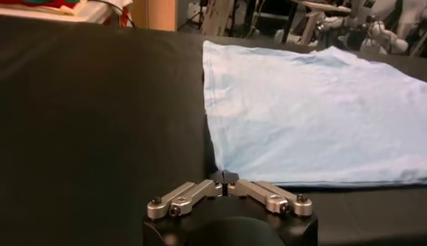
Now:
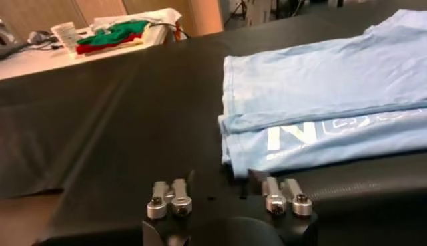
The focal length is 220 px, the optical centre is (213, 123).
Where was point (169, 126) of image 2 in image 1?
[75, 123]
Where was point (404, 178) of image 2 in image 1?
[324, 228]
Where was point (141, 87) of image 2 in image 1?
[52, 65]
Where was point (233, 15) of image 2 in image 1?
[189, 22]
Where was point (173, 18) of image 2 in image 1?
[121, 1]
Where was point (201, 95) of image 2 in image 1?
[129, 94]
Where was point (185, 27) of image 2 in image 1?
[135, 16]
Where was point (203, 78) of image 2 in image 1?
[137, 74]
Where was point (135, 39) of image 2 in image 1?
[64, 7]
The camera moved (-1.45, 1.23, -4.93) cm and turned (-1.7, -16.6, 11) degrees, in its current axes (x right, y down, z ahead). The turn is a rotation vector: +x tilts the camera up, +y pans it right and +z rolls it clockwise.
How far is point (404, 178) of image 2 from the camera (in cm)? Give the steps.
Match in image 1: (324, 228)
Lens distortion: small
Without the rotation = (324, 228) rotated by (1.7, 16.6, -11) degrees = (442, 209)
Parallax in x = 442 − 404 = 38 px
Pixels from centre = 442 − 213 = 229 px
Depth = (focal length × move right − pixels from centre × move ahead) ÷ parallax = (220 × (-1.45) − 229 × (-4.93)) ÷ 38 = (-319 − (-1128.97)) ÷ 38 = 809.97 ÷ 38 = 21.3 cm
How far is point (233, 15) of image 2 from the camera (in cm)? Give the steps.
Match in image 1: (189, 22)
Lens distortion: small
Without the rotation = (189, 22) rotated by (1.7, 16.6, -11) degrees = (233, 15)
Parallax in x = 233 − 233 = 0 px, too small to triangulate
Estimated depth ≈ 357.5 cm
